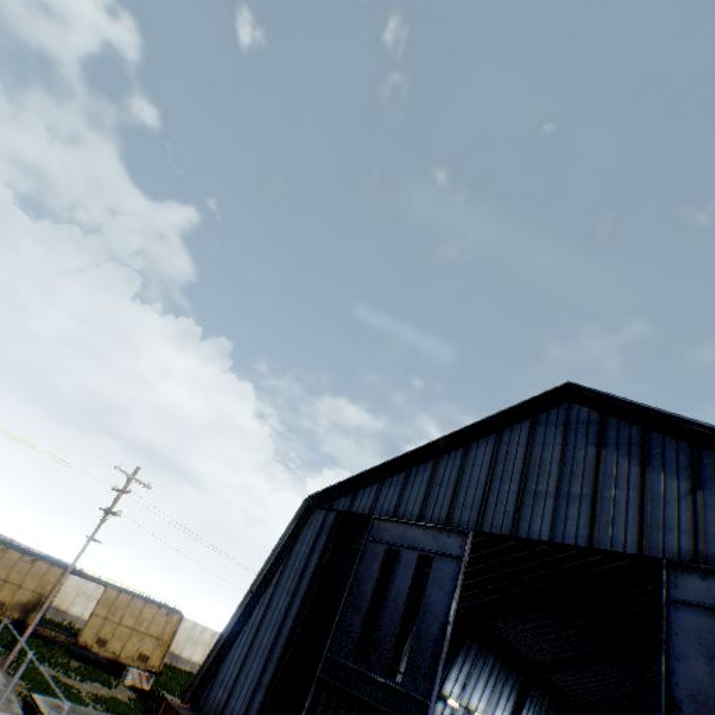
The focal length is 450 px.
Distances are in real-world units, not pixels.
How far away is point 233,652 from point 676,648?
16317mm

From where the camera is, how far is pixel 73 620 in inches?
1230

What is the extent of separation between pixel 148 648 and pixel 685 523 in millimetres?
28385

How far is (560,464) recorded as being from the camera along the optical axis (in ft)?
53.4

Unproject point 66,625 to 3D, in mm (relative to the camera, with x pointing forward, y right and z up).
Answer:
(29709, -20972, -19451)

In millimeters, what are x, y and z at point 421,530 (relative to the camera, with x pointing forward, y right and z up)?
(17404, 2459, -6934)

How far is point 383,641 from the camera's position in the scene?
15235mm

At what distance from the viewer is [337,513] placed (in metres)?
20.4

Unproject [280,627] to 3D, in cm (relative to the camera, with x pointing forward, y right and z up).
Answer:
(1816, -329, -1160)

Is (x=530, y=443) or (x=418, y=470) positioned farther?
(x=418, y=470)

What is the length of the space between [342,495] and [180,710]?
1056cm

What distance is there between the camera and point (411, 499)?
18854 mm

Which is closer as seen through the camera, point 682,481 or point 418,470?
point 682,481

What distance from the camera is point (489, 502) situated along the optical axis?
55.1 ft

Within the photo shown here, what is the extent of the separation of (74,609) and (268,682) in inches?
948

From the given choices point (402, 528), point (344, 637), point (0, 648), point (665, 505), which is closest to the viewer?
point (665, 505)

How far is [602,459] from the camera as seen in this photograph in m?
15.6

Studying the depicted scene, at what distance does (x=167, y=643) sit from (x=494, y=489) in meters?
23.0

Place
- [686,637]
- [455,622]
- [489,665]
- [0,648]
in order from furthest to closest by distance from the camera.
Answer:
[489,665]
[455,622]
[0,648]
[686,637]

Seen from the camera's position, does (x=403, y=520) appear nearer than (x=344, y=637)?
No

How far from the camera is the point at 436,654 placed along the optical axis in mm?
14047

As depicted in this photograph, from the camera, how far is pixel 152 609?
26.4 m

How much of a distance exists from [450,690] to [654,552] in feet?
83.4
